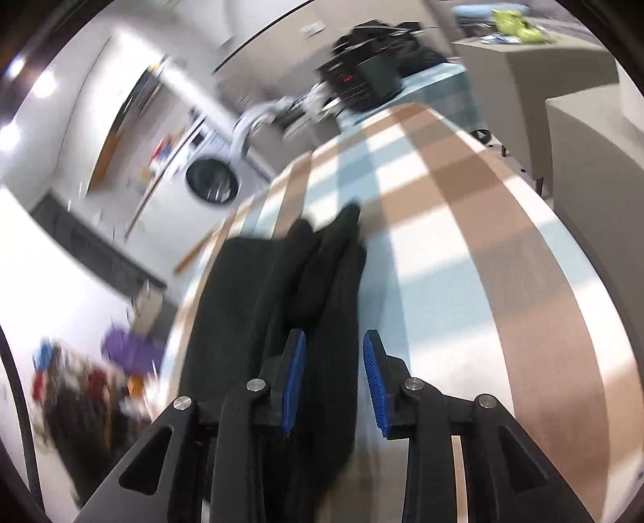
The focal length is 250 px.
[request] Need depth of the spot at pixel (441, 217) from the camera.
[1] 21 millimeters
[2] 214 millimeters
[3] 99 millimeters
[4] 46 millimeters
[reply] 2
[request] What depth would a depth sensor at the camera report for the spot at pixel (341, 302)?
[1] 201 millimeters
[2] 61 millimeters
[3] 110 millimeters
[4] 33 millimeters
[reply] 1
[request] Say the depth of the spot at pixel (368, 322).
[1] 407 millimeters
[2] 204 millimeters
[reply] 2
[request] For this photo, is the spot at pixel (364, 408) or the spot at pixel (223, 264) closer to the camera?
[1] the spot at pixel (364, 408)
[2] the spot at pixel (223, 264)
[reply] 1
